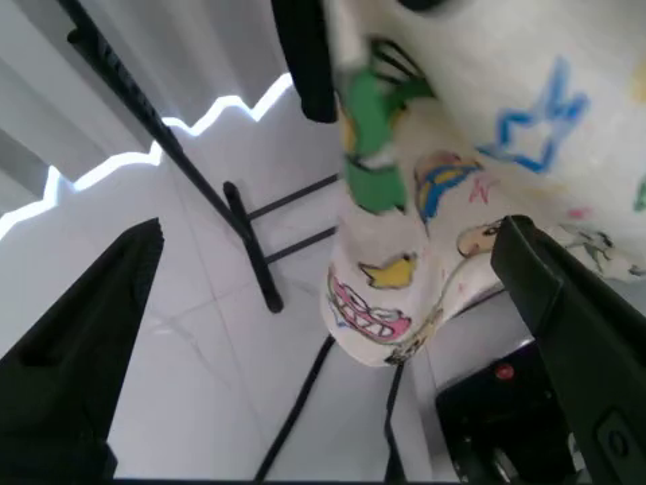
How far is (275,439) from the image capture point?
3.356 feet

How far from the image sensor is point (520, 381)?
776mm

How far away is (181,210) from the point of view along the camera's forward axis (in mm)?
1240

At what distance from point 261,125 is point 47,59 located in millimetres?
568

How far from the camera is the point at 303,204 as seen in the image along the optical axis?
1222 millimetres

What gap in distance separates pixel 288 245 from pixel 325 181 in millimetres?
214

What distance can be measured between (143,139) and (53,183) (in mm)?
319

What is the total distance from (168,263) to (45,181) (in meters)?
0.501

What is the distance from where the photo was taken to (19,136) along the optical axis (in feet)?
3.638

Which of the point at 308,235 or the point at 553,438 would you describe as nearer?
the point at 553,438

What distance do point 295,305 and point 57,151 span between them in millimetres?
818

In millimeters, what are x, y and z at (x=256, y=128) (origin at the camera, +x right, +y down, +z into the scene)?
(-202, -339, 1295)

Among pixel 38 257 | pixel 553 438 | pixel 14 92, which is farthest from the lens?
pixel 38 257

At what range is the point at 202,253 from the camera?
47.23 inches

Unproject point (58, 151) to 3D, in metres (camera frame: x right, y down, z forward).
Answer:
(-0.767, -0.263, 1.207)

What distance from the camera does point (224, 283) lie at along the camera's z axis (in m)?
1.168

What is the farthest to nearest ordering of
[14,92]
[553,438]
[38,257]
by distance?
[38,257] → [14,92] → [553,438]

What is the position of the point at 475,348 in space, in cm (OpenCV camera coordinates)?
(27.3, 19.1, 80.6)

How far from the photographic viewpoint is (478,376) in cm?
78.7

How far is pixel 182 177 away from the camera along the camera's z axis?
4.159ft

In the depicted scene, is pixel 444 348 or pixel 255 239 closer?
pixel 444 348

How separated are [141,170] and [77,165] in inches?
7.92

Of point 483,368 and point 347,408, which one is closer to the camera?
point 483,368
